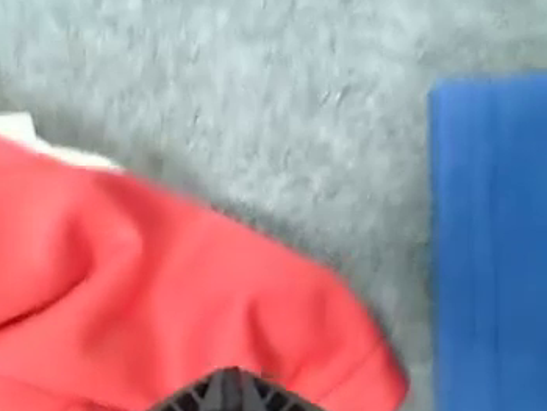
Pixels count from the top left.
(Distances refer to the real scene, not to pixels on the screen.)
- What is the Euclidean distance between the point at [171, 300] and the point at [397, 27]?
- 0.126 metres
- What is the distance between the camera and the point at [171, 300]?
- 0.210 metres
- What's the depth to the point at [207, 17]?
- 0.268 metres
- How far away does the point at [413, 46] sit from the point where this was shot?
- 0.252 metres
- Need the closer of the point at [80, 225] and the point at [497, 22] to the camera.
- the point at [80, 225]
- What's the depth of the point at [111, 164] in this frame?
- 0.241 metres
